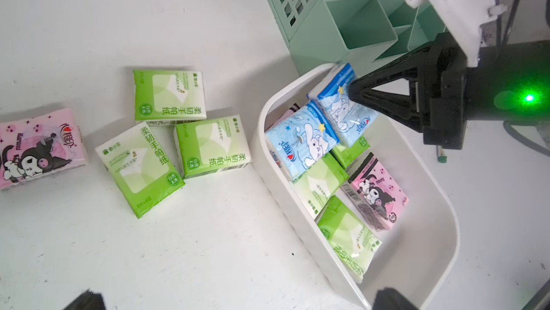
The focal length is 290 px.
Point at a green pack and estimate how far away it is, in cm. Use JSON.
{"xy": [142, 171], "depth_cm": 27.1}
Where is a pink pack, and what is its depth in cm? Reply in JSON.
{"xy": [30, 148], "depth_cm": 24.9}
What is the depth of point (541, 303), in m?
0.411
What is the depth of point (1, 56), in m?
0.291
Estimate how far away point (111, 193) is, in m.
0.284
